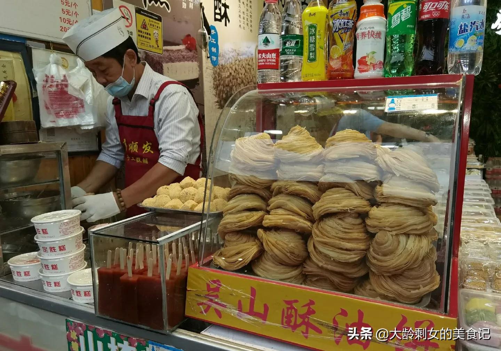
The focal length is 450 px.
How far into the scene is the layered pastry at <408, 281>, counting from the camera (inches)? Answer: 35.7 in from the camera.
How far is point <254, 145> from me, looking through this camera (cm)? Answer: Its depth is about 107.4 cm.
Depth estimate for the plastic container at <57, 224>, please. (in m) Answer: I'd say 1.214 m.
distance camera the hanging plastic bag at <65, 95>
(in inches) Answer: The depth is 79.1 in.
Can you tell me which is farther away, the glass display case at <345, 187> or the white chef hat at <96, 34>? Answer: The white chef hat is farther.
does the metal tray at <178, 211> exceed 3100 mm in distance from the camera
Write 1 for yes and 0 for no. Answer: 0
